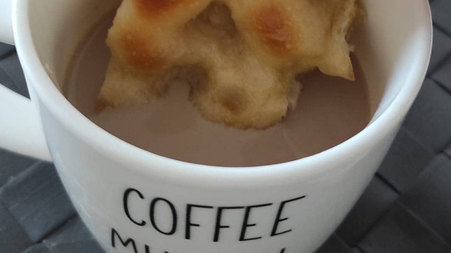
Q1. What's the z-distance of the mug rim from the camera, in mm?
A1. 195 mm

